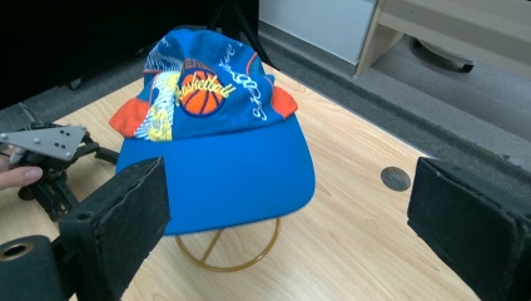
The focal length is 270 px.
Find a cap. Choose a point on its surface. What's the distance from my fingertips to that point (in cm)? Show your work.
Where the fingertips would meet: at (286, 166), depth ≈ 11.2 cm
Cap: at (209, 118), depth ≈ 18.9 cm
Ahead = object depth − fingertip depth = 18.9 − 11.2 = 7.7 cm
Right of the fingertips ≈ -4.7 cm
Down from the fingertips ≈ -2.9 cm
Total distance = √(ahead² + right² + down²) = √(7.7² + (-4.7)² + (-2.9)²) = 9.5 cm
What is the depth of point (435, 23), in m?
1.179
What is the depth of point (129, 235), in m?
0.070
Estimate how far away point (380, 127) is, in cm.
133.5
